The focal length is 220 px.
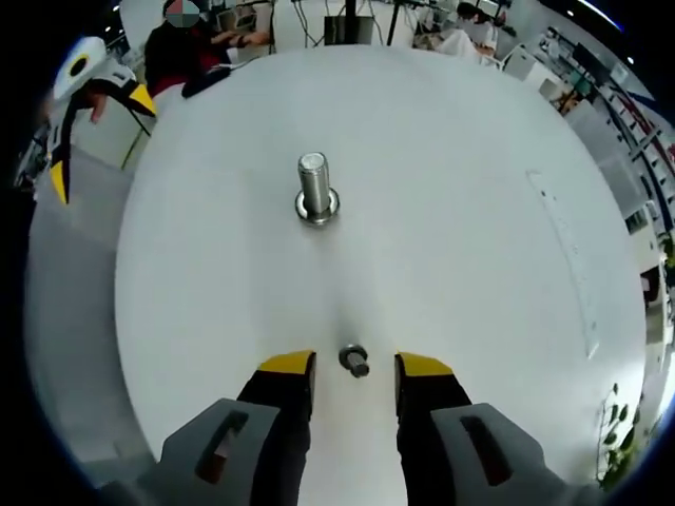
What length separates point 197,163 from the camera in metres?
0.212

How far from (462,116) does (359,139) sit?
7.51 inches

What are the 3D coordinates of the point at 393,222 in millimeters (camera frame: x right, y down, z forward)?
(43, -31, 192)

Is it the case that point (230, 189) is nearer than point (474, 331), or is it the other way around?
point (474, 331)

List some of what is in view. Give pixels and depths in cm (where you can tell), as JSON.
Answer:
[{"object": "table", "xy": [475, 210], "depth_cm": 20.2}, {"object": "small bolt", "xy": [353, 358]}]

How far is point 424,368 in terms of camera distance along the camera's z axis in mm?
83

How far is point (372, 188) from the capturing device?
0.204 m

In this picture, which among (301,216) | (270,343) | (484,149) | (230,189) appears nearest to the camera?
(270,343)

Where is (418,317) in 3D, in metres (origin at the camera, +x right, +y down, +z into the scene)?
(0.058, 0.048, 0.167)

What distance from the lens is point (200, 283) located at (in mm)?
168

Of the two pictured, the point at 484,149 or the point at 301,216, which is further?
the point at 484,149

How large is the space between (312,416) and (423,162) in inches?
10.36

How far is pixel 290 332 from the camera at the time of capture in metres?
0.160

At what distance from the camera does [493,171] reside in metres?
0.225

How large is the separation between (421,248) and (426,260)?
0.039 feet

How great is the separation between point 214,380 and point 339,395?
0.341ft

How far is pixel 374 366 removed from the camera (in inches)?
6.05

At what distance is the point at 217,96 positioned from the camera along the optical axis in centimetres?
26.6
